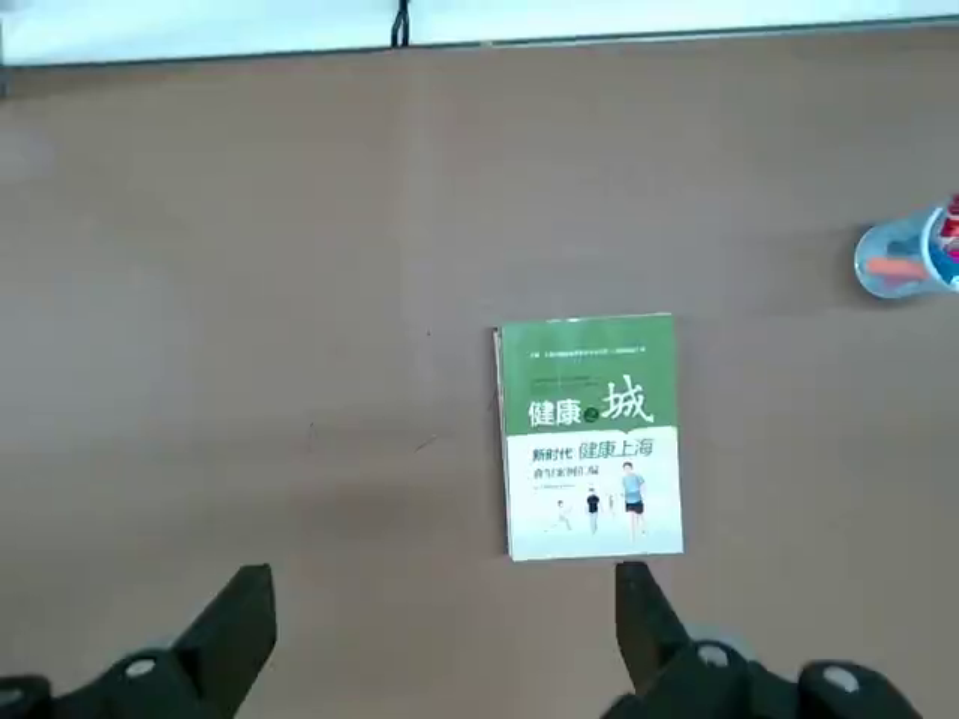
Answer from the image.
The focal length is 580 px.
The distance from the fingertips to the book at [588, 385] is 44.2 centimetres.
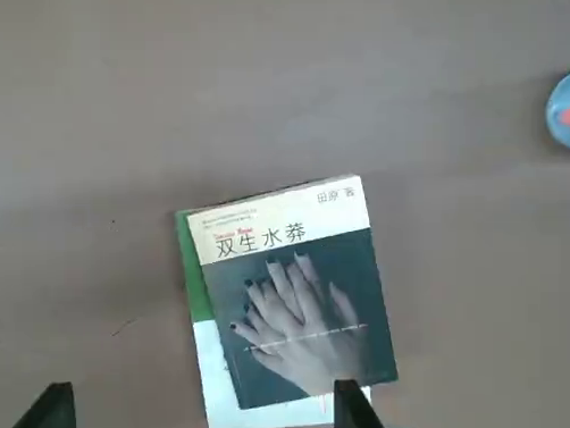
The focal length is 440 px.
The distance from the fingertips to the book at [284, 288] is 28.1 centimetres.
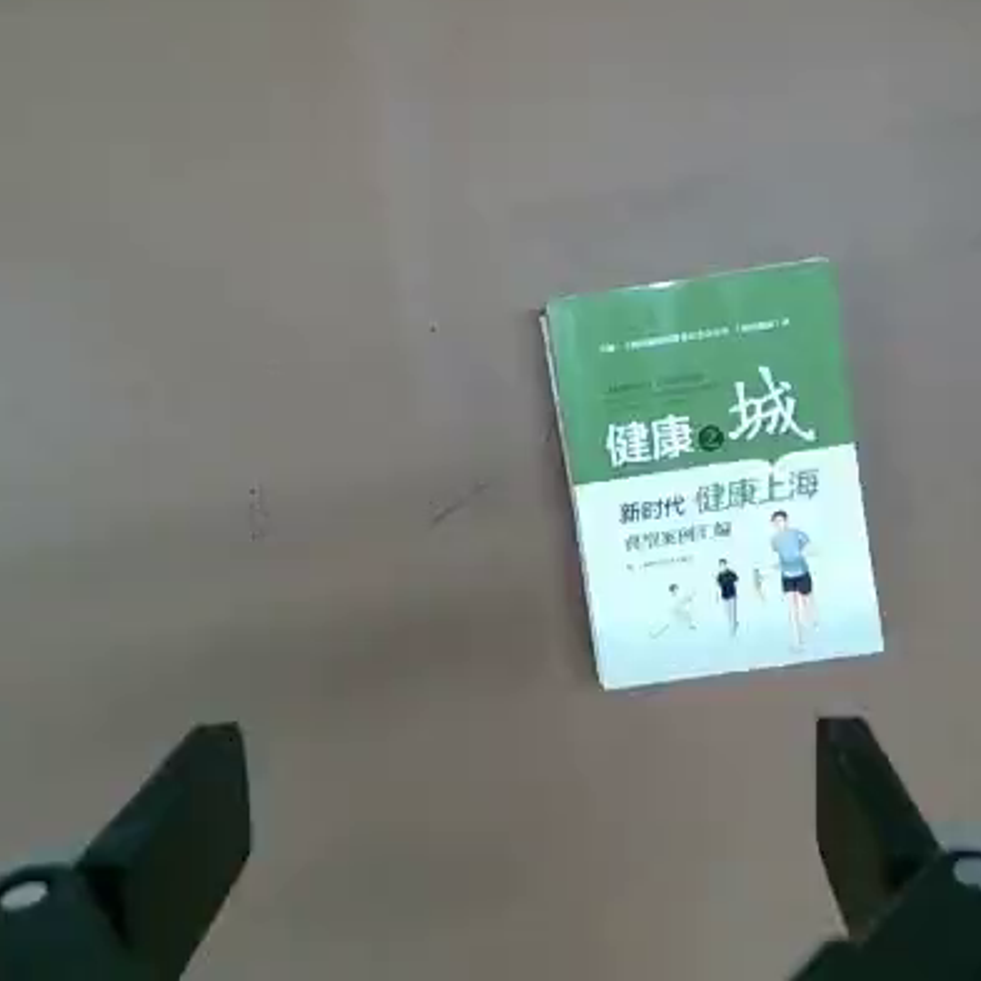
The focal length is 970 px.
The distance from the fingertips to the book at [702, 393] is 43.7 centimetres.
